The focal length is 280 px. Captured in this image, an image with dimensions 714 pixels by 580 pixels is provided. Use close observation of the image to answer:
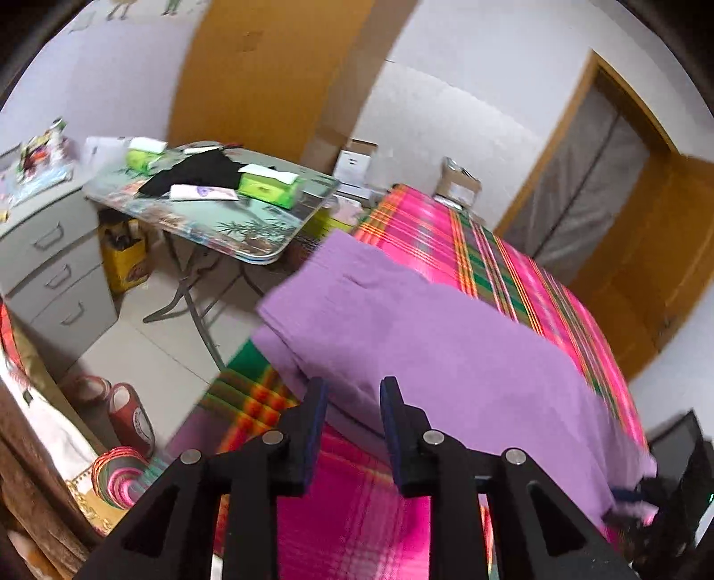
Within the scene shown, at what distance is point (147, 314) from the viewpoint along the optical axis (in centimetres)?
85.0

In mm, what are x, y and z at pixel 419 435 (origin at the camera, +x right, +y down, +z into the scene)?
(20, 38, 78)

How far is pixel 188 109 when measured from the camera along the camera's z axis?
842mm

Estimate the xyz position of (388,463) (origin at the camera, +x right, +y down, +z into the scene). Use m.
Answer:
(0.019, 0.084, 0.136)

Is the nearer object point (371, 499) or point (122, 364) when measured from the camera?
point (371, 499)

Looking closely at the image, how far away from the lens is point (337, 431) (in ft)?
0.466

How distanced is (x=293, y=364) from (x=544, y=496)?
0.138 m

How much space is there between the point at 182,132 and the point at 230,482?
1.494m

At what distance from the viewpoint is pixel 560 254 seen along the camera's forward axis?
5.016 feet

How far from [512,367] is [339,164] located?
1365mm

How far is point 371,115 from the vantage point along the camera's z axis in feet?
3.957

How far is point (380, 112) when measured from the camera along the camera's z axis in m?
1.182

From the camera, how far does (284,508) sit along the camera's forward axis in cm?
10.2

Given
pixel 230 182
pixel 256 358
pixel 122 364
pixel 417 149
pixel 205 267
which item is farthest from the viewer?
pixel 417 149

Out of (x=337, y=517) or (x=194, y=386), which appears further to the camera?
(x=194, y=386)

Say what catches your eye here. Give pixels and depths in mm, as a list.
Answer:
- lime-green box [267, 184]: 529 mm

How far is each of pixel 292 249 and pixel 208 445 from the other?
122.6cm

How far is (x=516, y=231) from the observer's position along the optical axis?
1563mm
